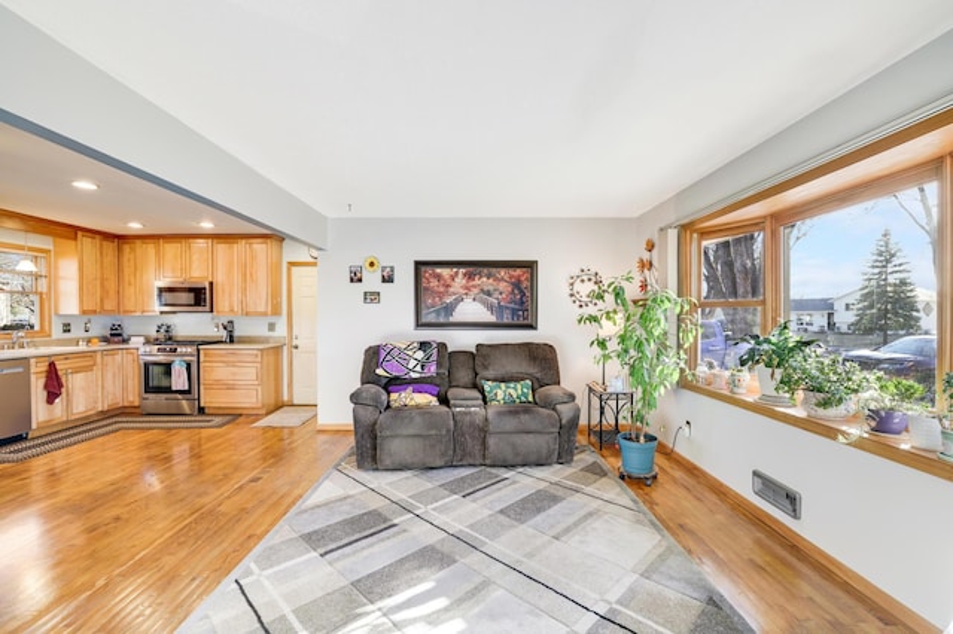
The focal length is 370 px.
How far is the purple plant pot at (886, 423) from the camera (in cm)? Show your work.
Edges: (866, 419), (907, 420)
Physical size: about 18.9 cm
Size in pixels = sqrt((907 - 866)^2 + (420 - 419)^2) = 41 px
Depth = focal length * physical size / size in pixels = 370 * 18.9 / 41 = 170.6 cm
